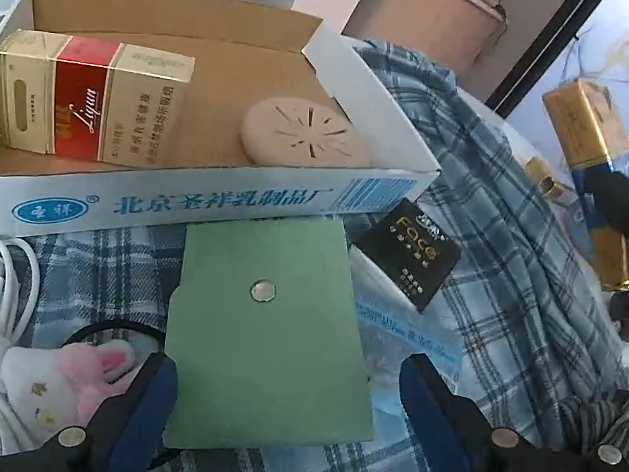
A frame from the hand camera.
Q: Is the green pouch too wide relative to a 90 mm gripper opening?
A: No
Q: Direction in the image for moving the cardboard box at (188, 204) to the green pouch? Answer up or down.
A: down
